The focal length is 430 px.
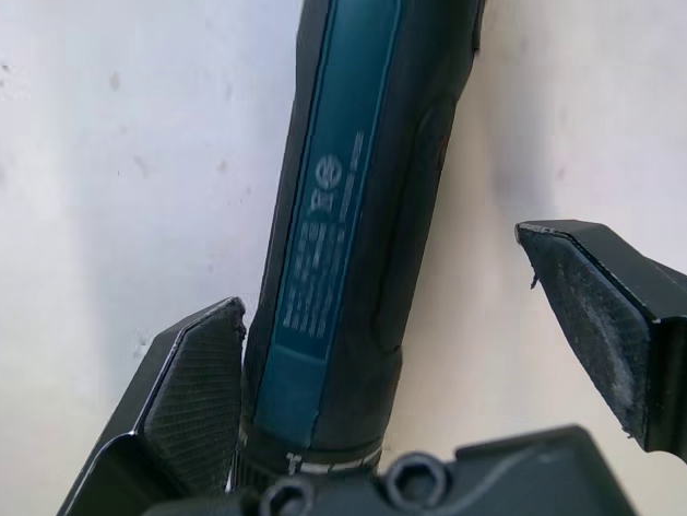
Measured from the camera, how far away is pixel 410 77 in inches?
3.11

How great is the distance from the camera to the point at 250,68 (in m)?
0.107

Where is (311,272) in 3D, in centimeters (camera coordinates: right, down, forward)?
(-0.6, 0.3, 8.7)

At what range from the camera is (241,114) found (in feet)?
0.358

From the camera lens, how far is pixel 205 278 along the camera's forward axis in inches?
4.60

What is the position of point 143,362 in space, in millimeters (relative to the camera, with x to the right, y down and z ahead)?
(-35, 18, 75)

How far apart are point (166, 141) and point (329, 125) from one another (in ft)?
0.177

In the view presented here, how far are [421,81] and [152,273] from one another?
0.086 m

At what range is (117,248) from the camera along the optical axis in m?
0.118

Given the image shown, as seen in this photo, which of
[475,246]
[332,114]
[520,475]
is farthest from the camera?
[475,246]

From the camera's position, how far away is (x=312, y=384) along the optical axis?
0.091 metres

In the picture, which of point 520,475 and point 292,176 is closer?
point 520,475

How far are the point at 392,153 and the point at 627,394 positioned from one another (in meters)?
0.057

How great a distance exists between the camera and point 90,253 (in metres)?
0.118

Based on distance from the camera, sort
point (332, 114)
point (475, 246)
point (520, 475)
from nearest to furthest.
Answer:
point (520, 475) < point (332, 114) < point (475, 246)

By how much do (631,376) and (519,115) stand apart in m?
0.070

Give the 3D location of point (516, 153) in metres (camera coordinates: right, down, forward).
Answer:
(0.045, -0.027, 0.110)

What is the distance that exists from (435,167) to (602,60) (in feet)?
0.193

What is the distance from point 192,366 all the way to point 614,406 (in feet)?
0.246

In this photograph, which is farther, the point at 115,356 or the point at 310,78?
the point at 115,356

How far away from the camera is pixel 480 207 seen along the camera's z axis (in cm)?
11.1

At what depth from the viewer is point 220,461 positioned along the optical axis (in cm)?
8.2
